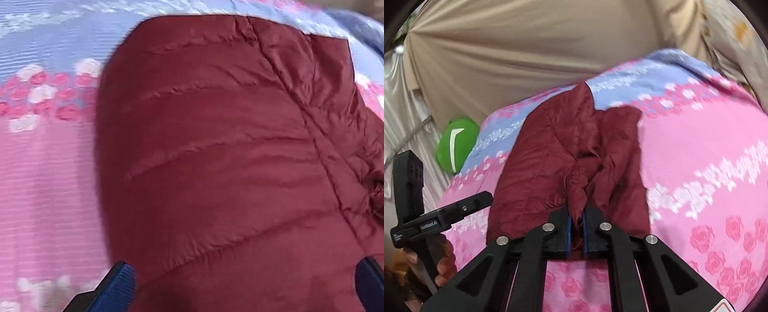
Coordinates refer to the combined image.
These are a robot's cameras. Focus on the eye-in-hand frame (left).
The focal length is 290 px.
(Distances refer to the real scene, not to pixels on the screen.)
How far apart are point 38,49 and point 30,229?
0.958 ft

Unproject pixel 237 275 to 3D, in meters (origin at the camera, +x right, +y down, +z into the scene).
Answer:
(0.020, 0.057, 0.130)

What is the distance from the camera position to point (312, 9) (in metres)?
0.608

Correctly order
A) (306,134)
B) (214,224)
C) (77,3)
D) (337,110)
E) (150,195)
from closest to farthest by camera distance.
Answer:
(214,224)
(150,195)
(306,134)
(337,110)
(77,3)

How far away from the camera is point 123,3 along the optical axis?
0.462 meters

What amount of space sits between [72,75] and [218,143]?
284 millimetres

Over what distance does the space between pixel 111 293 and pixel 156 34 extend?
0.721ft

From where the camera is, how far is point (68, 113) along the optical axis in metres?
0.320

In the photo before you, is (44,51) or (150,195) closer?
(150,195)

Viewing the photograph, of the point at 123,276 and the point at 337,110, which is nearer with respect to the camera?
the point at 123,276

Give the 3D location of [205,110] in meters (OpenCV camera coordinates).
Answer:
(0.009, -0.030, 0.194)

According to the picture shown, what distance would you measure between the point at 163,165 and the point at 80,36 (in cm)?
32.9

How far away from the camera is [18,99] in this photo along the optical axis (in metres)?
0.322

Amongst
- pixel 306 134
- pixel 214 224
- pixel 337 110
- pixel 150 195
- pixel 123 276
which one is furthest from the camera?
pixel 337 110

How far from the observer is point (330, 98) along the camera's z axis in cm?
22.2

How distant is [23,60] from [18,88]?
59 mm

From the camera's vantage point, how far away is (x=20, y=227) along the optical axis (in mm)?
209

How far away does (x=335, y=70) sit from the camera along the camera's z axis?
23.2cm

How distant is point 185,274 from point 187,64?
15.5 cm

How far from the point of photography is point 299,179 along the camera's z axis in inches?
6.61

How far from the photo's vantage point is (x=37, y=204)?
23.0 cm

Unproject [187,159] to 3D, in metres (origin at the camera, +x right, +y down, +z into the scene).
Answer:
(-0.002, 0.002, 0.174)

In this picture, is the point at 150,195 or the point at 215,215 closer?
the point at 215,215
